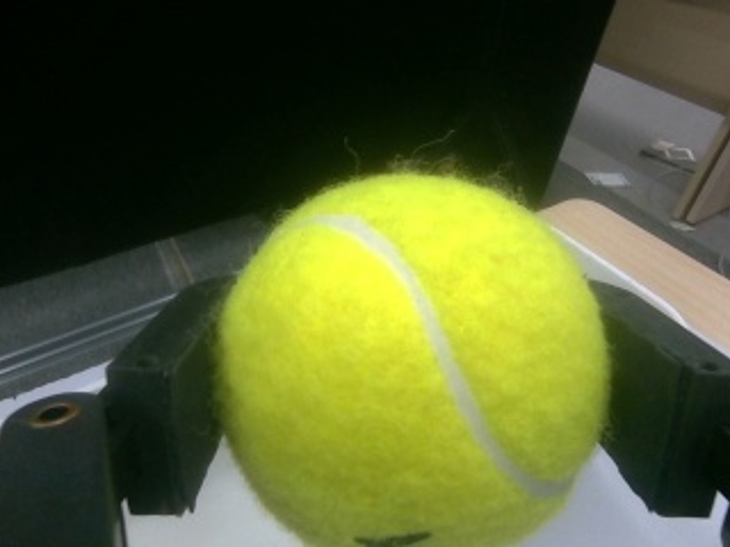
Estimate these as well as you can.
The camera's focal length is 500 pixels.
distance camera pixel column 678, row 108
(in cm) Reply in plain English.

Relative to the camera, pixel column 678, row 108 sits at a depth of 214.2 cm.

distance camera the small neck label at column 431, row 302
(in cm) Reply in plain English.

I can't spot any small neck label.

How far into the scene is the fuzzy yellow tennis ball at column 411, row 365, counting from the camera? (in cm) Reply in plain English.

In this image, the depth of the fuzzy yellow tennis ball at column 411, row 365 is roughly 6.3 cm.

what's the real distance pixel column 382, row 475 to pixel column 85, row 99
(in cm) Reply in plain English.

Between pixel column 382, row 475 and pixel column 85, row 99, the distance is 105.4 cm.

